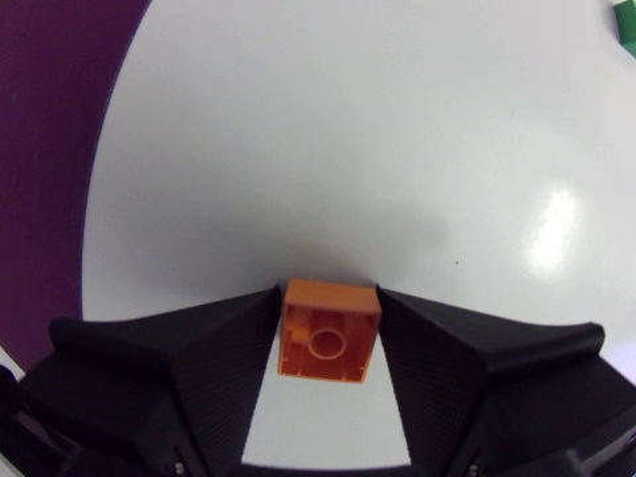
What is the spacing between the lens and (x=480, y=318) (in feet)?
0.21

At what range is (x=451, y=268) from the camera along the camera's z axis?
0.367 feet

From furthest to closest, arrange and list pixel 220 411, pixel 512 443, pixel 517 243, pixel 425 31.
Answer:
pixel 517 243, pixel 425 31, pixel 220 411, pixel 512 443

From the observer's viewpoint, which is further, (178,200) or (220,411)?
(178,200)

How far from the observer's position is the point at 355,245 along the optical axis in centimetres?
11.1

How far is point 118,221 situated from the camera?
11.3 centimetres

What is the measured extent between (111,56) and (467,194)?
0.16 meters

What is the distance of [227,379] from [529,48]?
163 millimetres

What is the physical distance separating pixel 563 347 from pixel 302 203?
0.09 metres

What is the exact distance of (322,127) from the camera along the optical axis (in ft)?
0.33

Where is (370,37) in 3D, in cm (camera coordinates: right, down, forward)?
(1.9, -7.3, 9.0)

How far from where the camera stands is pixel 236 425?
73mm

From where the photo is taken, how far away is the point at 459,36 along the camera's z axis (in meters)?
0.09

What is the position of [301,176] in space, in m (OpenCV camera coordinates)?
(-0.006, -0.022, 0.105)

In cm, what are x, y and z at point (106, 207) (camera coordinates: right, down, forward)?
(-9.6, -1.2, 11.1)

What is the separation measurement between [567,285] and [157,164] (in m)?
0.20

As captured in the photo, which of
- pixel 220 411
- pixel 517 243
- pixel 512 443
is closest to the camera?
pixel 512 443

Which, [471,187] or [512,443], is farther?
[471,187]

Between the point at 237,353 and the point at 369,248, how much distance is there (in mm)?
61

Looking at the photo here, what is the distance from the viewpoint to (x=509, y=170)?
0.10 metres

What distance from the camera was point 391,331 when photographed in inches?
3.64

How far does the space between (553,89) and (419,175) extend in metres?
0.08

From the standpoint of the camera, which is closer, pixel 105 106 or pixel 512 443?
pixel 512 443
